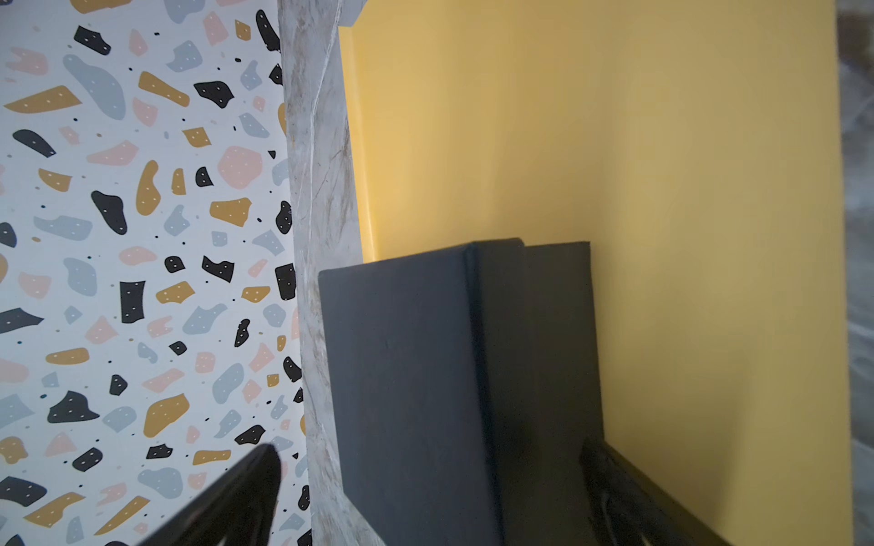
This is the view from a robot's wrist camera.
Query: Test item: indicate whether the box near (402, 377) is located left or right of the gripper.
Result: left
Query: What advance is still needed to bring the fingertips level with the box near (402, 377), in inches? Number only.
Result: 1.0
